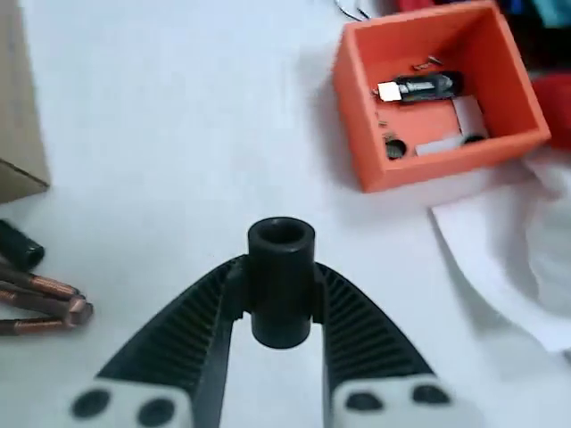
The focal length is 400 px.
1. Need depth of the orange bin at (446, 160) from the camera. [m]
0.230 meters or so.
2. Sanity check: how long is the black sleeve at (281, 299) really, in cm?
It's 4.3 centimeters long.
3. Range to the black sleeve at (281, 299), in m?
It's roughly 0.123 meters from the lens.
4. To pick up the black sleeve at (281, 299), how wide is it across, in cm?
It measures about 2.3 centimeters.
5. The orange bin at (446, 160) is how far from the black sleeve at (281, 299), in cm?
Approximately 15.2 centimeters.
